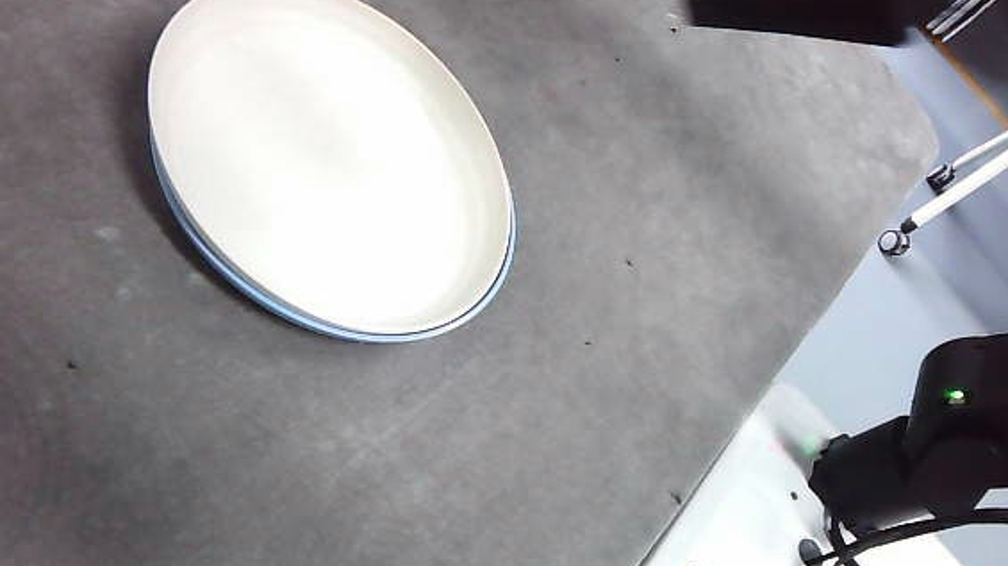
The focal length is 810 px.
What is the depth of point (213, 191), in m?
0.402
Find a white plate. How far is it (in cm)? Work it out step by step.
Position in the image: (329, 165)
Endpoints: (177, 13), (475, 311)
Apparent size = sqrt((475 - 177)^2 + (311 - 13)^2) = 421 px
Real size: about 21.2 cm
Depth = focal length * real size / apparent size = 810 * 21.2 / 421 = 40.8 cm
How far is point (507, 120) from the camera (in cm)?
54.2
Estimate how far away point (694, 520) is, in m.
0.478
